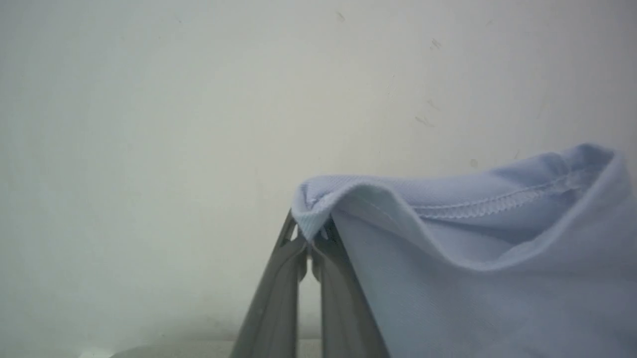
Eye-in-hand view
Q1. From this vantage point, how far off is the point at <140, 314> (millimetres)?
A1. about 529 mm

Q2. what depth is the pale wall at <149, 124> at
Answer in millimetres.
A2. about 372 mm

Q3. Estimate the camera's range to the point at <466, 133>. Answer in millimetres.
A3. about 336 mm

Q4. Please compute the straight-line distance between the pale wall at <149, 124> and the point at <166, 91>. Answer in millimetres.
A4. about 61 mm

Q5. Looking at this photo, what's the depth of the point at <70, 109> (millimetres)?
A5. about 372 mm

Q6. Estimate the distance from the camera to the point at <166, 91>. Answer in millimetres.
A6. about 355 mm

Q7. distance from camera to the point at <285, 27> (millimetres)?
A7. about 321 mm

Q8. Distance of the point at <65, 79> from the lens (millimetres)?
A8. about 355 mm

